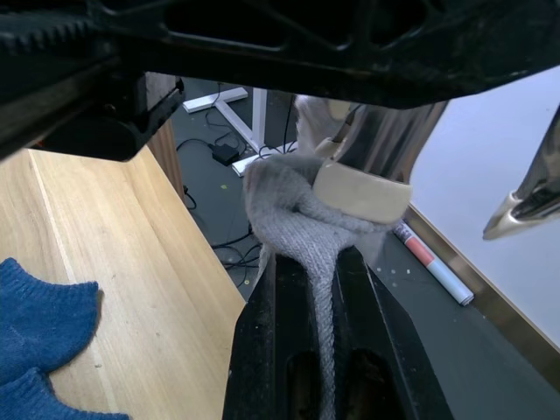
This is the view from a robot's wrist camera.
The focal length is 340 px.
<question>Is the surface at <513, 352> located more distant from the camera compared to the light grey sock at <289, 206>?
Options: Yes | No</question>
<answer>Yes</answer>
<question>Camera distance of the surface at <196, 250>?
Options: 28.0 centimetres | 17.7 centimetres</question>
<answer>28.0 centimetres</answer>
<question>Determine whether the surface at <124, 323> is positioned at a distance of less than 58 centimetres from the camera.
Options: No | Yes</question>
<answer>Yes</answer>
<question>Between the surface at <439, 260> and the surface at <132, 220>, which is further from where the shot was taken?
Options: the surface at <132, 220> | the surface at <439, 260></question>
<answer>the surface at <439, 260></answer>
